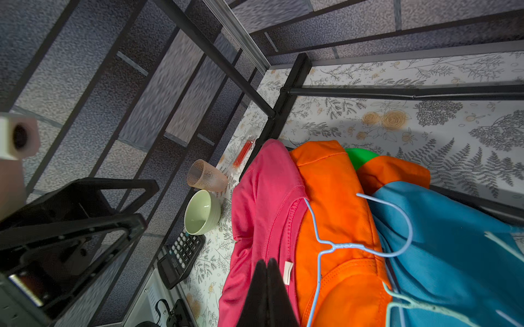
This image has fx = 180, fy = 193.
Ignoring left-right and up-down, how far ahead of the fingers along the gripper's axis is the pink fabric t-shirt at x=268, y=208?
About 187 mm.
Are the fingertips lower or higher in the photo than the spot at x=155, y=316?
Higher.
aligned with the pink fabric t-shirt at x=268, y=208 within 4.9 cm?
No.
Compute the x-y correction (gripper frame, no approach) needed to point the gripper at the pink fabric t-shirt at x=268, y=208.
Right: 5 mm, down: 114 mm.
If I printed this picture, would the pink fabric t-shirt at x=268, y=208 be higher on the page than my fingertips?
Yes.
